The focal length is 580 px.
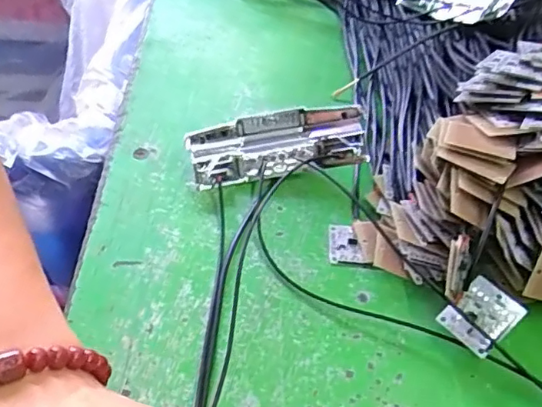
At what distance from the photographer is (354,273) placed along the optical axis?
0.29 metres

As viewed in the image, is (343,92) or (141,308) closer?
(141,308)

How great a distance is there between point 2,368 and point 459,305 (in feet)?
0.63

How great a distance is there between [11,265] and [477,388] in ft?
0.68

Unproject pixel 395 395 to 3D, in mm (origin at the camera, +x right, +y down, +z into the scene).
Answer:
(54, 83, 255)

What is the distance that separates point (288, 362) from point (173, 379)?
5.2 cm

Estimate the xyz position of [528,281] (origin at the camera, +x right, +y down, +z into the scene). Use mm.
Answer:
(116, 36, 271)

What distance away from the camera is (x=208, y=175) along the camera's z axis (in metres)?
0.32

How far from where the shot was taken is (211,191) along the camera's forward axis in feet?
1.05

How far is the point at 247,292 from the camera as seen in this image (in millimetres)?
281

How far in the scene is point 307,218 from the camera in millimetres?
316

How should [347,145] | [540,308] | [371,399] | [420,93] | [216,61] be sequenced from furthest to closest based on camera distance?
[216,61], [420,93], [347,145], [540,308], [371,399]

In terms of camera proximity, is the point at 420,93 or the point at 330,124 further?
the point at 420,93

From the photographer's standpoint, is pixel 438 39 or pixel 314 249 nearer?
pixel 314 249

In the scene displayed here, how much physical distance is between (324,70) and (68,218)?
7.84 inches

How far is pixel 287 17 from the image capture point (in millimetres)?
445

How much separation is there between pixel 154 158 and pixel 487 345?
7.98 inches

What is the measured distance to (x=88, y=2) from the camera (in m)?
0.55

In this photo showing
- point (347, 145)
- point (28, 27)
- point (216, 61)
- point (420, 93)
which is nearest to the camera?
point (347, 145)

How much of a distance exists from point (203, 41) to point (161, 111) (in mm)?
85

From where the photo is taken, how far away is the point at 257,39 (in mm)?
429

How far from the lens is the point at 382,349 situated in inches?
10.55

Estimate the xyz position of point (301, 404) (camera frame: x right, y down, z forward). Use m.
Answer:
(0.013, 0.086, 0.248)
